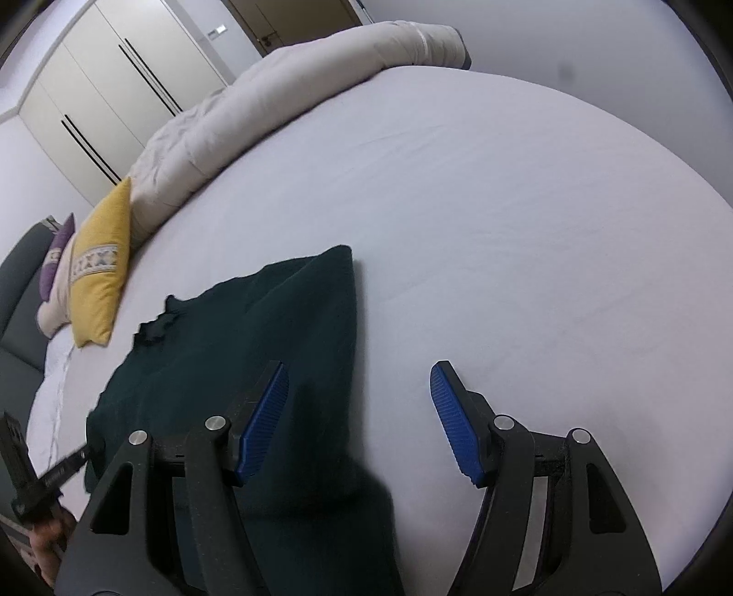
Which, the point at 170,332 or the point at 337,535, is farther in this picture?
the point at 170,332

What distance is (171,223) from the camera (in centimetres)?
58.7

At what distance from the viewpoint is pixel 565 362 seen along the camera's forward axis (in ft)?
0.377

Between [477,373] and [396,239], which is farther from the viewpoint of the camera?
[396,239]

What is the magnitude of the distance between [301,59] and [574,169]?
2.128 ft

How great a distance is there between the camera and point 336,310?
188mm

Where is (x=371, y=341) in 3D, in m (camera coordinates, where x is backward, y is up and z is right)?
(-0.173, -0.028, 0.008)

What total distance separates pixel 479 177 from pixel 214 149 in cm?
61.2

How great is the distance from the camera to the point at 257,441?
0.077 m

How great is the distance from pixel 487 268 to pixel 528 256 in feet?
0.096

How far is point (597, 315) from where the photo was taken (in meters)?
0.116

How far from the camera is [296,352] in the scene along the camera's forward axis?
178 millimetres

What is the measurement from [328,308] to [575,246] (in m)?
0.171

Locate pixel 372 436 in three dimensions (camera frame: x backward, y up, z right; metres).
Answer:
(-0.140, -0.075, 0.007)

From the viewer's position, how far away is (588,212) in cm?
14.5

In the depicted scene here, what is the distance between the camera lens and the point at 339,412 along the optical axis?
0.151 meters

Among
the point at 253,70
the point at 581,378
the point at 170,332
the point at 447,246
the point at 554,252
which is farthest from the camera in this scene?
the point at 253,70
